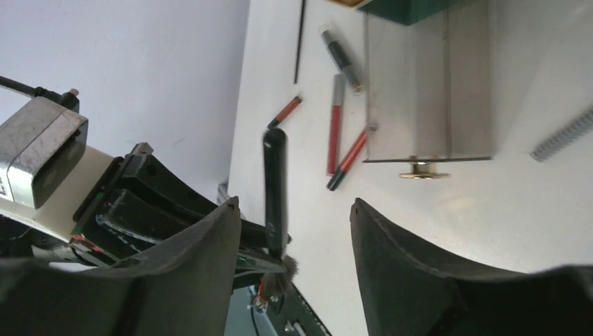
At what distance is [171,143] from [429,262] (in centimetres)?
75.1

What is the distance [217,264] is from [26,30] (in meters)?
0.684

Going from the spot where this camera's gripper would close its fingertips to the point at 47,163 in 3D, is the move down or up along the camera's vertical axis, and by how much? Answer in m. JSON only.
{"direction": "up", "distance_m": 0.019}

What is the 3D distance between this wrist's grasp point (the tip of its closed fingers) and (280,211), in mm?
20

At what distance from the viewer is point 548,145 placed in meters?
0.204

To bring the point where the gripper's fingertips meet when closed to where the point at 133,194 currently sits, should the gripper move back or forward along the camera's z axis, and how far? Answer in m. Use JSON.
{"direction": "forward", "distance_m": 0.039}

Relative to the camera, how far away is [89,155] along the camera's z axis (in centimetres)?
18.4

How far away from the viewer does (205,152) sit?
78.5 centimetres

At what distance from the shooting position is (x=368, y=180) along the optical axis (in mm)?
357

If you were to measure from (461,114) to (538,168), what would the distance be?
7.3 cm

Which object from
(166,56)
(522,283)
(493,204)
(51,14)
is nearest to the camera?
(522,283)

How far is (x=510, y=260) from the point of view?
0.229 metres

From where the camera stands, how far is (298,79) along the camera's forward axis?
48.5 cm

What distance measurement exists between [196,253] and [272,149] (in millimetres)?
57

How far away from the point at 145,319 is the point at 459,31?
0.302 m

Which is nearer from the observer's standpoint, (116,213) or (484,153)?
(116,213)

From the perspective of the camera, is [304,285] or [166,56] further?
[166,56]

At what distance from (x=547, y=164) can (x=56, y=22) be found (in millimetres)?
753

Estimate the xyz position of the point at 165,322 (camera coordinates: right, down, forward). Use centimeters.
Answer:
(-2.9, 3.4, 6.5)

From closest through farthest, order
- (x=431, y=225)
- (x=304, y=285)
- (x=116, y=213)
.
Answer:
1. (x=116, y=213)
2. (x=431, y=225)
3. (x=304, y=285)

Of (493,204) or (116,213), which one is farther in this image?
(493,204)

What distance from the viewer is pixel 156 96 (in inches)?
26.60

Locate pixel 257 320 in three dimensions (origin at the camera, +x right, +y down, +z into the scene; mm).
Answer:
(-86, 317, 623)

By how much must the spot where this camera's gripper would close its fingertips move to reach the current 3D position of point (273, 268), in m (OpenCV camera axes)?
(-0.017, 0.056, 0.070)

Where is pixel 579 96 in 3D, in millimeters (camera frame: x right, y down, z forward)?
(182, -47, 194)

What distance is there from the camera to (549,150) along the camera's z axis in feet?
0.669

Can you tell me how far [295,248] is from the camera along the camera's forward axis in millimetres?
503
